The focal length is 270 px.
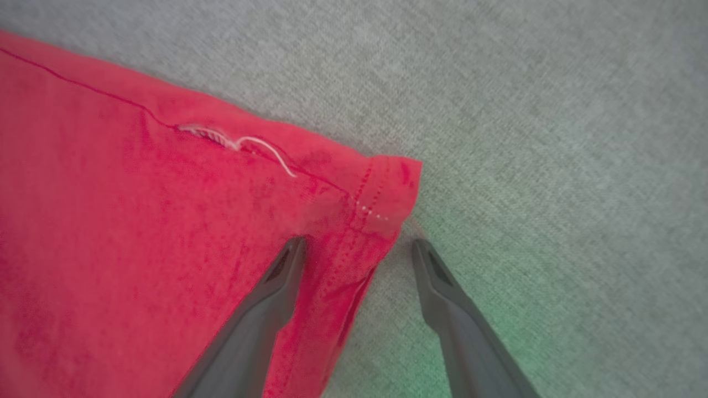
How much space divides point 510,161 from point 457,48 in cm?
4.7

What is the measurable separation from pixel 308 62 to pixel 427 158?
5.9 cm

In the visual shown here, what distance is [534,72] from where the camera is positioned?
9.9 cm

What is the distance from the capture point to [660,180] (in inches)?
3.62

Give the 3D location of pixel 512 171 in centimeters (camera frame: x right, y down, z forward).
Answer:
(5.7, -1.8, 9.8)

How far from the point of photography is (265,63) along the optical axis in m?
0.106

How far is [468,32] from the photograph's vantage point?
10.1 cm

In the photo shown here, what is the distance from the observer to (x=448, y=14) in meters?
0.101

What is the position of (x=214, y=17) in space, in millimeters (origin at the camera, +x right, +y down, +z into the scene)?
(-57, -83, 109)

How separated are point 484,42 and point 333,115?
62mm

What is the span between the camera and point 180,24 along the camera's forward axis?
110mm

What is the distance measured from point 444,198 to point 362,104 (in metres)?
0.047

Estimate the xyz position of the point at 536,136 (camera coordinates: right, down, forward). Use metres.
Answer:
(0.066, -0.031, 0.098)

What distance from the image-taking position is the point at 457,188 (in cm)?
9.9

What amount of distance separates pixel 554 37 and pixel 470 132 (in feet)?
0.159

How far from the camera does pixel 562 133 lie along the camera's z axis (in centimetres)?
9.7

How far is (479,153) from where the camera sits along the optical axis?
3.91 inches
